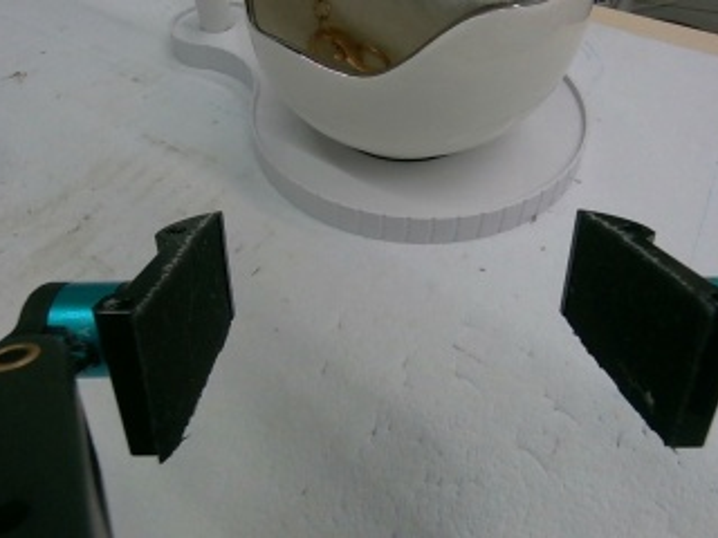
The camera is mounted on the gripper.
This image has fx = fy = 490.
From the look of it, the surface at (x=393, y=229) is 8 inches from the camera.
Of the surface at (x=391, y=503) and the surface at (x=140, y=406), the more distant from the viewpoint is the surface at (x=391, y=503).
The surface at (x=640, y=137) appears at a camera distance of 10 inches.
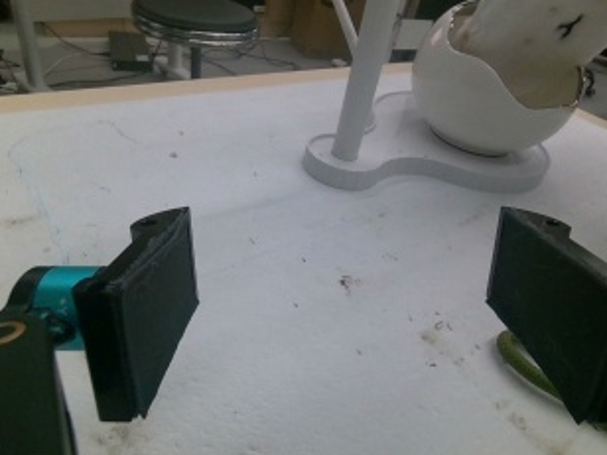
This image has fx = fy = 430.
From the look of it, the surface at (x=410, y=239) is 11 inches from the camera.
Of the surface at (x=324, y=38) and the surface at (x=337, y=136), the more distant from the viewpoint is the surface at (x=324, y=38).
The surface at (x=365, y=353) appears at a camera distance of 8 inches.
